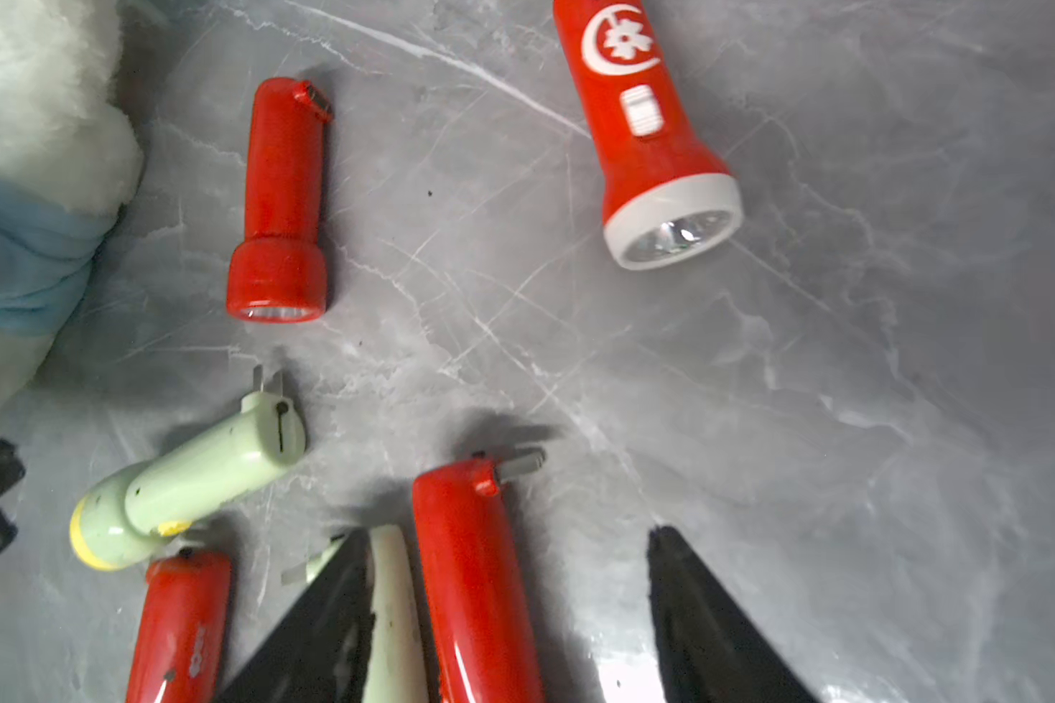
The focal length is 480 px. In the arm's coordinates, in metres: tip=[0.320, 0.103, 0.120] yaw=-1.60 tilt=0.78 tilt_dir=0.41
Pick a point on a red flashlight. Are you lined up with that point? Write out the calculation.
Red flashlight: pixel (674, 210)
Spot straight below the gripper: (608, 476)
Gap right in the picture: about 0.034 m
Gap up in the picture: about 0.086 m
Picture right, in the arm's axes = (cos(yaw), sin(yaw)) = (cos(-1.60), sin(-1.60)) = (-0.029, -1.000)
Picture up, in the arm's axes = (-sin(yaw), cos(yaw)) = (1.000, -0.029)
Move = gap right * picture right + gap up * picture up = 0.034 * (-0.029, -1.000) + 0.086 * (1.000, -0.029) = (0.085, -0.036) m
Target = tip + move = (0.320, 0.103) + (0.085, -0.036) = (0.405, 0.067) m
Distance to move = sqrt(0.085^2 + (-0.036)^2) = 0.092 m
Lined up (within 0.02 m)? 0.092 >= 0.02, so no
